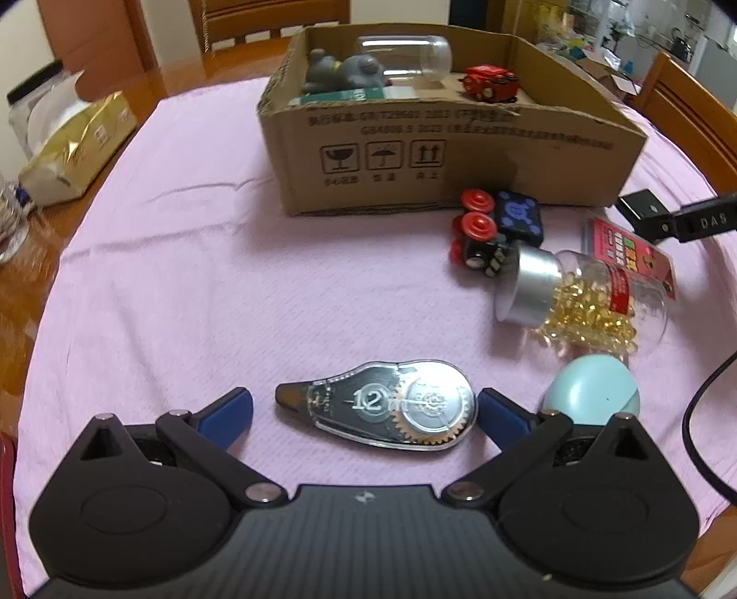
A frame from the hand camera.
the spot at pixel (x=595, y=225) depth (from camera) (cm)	19.6
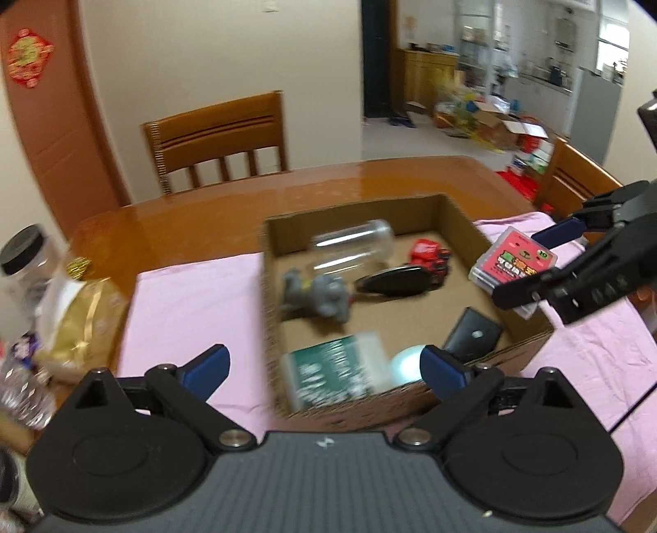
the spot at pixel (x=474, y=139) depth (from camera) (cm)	278.8
